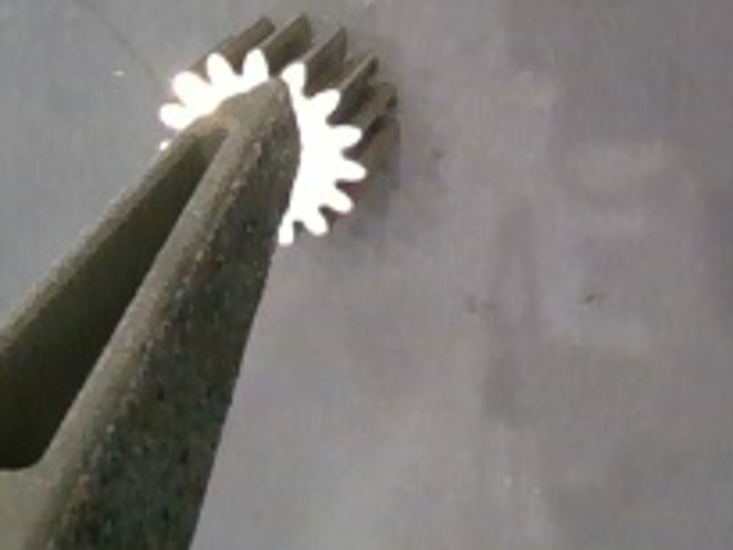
Prompt: nearer the camera? the spot at pixel column 227, row 280 or the spot at pixel column 466, row 508
Response: spot at pixel column 227, row 280

Prompt: Looking at this photo, what's the depth of the spot at pixel column 87, row 487 in cm?
Response: 8.5

Prompt: Out of the spot at pixel column 380, row 219 and the spot at pixel column 416, row 519, which is closer in?
Response: spot at pixel column 380, row 219

Prompt: At what distance from the camera does the spot at pixel column 298, row 444 appear in cm?
Response: 37.1

Prompt: Is the spot at pixel column 391, row 512 less than 50 cm from the camera? Write 1 for yes and 0 for no.
Response: 1

Prompt: I'd like to know the distance between the spot at pixel column 416, row 519 and the spot at pixel column 298, row 444. (in cm)
Response: 4.3

